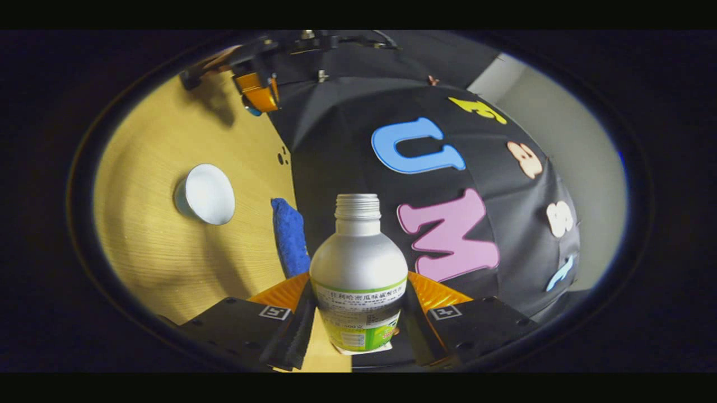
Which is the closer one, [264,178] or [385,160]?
[264,178]

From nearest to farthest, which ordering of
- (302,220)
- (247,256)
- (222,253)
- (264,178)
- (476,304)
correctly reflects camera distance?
(476,304) < (222,253) < (247,256) < (264,178) < (302,220)

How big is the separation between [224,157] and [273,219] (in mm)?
199

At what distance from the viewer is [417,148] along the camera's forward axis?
0.567 m

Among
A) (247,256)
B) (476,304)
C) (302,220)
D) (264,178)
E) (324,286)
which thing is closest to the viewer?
(476,304)

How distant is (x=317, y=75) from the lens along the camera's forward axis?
1.552 ft

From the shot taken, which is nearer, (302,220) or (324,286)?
(324,286)

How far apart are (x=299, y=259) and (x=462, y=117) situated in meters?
0.835

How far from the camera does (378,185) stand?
0.575 metres

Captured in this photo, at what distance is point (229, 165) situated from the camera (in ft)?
0.870

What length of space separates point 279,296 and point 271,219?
326 millimetres

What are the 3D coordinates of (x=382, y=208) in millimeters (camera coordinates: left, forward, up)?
(-74, 562, -6)

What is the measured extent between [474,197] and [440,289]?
552 millimetres

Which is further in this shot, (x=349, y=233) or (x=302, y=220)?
(x=302, y=220)

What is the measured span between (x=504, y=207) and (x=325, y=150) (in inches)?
27.86

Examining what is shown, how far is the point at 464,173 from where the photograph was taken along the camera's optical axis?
550 mm

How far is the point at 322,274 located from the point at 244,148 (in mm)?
390

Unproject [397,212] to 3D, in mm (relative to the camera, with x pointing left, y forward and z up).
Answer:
(-118, 549, -20)

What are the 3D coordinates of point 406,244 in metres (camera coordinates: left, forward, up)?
(-0.143, 0.523, -0.130)

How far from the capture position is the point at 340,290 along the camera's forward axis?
0.298 ft

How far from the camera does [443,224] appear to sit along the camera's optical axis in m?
0.516

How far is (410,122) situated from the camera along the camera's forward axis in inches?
22.67

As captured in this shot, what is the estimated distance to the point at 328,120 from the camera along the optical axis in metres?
0.578
